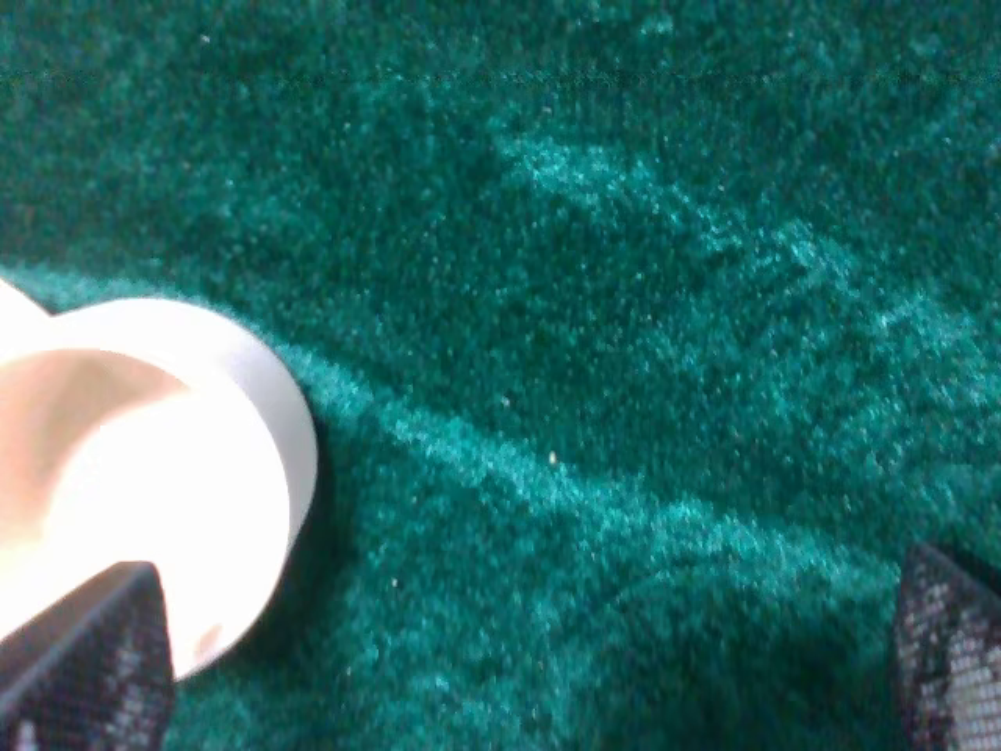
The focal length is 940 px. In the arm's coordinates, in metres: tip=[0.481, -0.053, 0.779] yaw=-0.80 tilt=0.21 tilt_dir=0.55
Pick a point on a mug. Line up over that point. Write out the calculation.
Mug: pixel (158, 437)
Spot straight below the gripper: (507, 490)
Offset right in the picture ≈ -0.060 m
Offset up in the picture ≈ 0.014 m
Picture right, in the arm's axes = (cos(yaw), sin(yaw)) = (cos(-0.80), sin(-0.80)) = (0.697, -0.717)
Picture up, in the arm's axes = (-sin(yaw), cos(yaw)) = (0.717, 0.697)
Move = offset right * picture right + offset up * picture up = -0.060 * (0.697, -0.717) + 0.014 * (0.717, 0.697) = (-0.032, 0.053) m
Goal = tip + move = (0.481, -0.053) + (-0.032, 0.053) = (0.449, 0.000) m
Distance to move = sqrt((-0.032)^2 + 0.053^2) = 0.062 m
Lined up before the move (within 0.02 m)? 0.062 >= 0.02, so no
